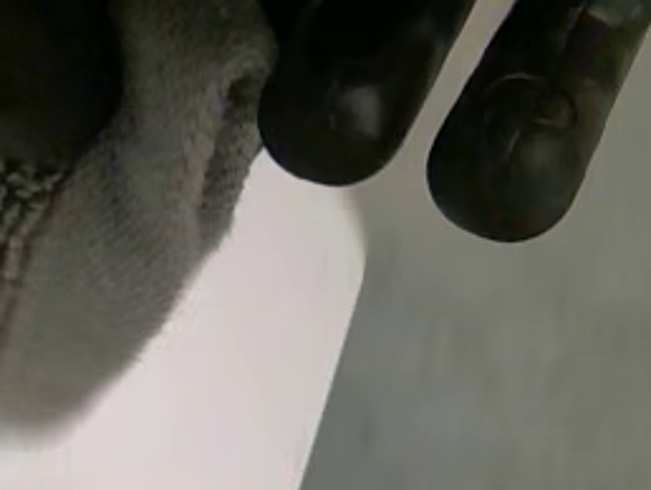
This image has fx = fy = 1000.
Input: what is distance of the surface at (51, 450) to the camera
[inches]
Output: Roughly 12.3 inches from the viewpoint.
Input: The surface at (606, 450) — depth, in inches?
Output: Approximately 27.9 inches.
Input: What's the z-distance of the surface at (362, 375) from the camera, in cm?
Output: It's 71.8 centimetres away.
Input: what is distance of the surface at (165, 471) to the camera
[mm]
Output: The surface at (165, 471) sits about 369 millimetres away.
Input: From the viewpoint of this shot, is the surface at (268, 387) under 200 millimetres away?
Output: no
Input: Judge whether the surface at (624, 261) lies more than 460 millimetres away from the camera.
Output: yes
